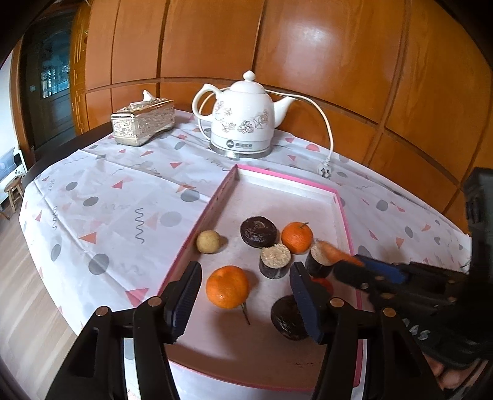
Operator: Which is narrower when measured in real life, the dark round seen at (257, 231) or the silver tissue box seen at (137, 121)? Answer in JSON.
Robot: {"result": "dark round"}
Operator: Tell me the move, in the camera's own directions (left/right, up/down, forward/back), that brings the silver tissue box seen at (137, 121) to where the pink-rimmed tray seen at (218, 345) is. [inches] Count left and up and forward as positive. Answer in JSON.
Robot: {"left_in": -9.7, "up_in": -13.8, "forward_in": -9.6}
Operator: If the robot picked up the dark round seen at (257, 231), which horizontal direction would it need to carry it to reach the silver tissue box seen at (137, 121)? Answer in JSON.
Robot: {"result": "left"}
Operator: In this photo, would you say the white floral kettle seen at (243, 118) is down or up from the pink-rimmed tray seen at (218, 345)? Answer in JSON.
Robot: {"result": "up"}
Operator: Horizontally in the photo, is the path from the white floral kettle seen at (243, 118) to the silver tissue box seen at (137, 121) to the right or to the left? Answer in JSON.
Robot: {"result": "left"}
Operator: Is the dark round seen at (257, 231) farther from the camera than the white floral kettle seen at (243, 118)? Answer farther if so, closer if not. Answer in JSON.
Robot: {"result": "closer"}
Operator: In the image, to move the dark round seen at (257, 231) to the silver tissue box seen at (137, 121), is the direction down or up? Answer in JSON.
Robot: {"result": "up"}
